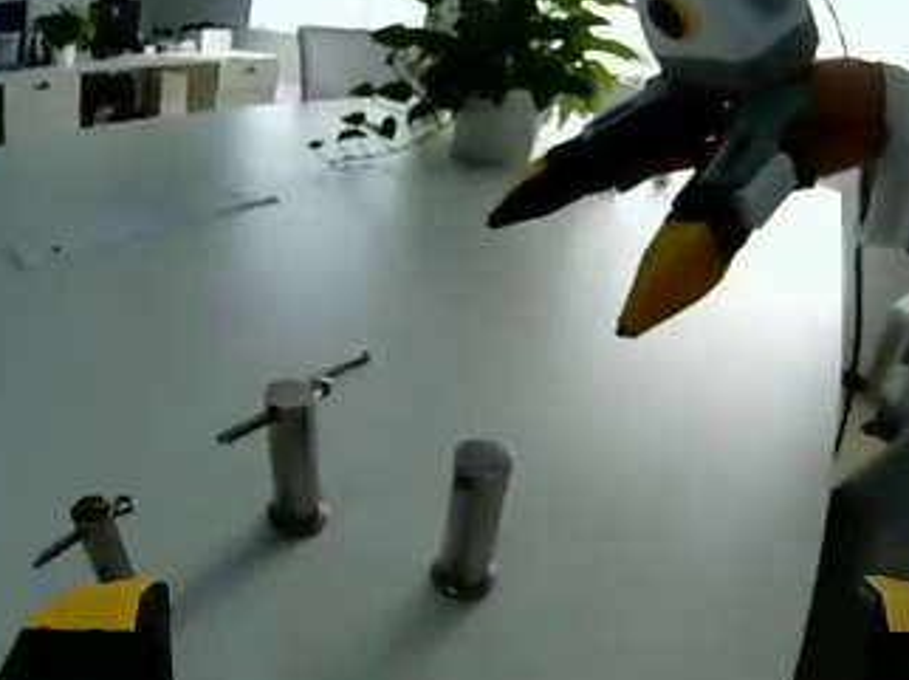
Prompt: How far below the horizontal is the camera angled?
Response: Around 29 degrees.

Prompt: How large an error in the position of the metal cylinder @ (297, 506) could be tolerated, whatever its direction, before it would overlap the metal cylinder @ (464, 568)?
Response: Around 2.0 inches.

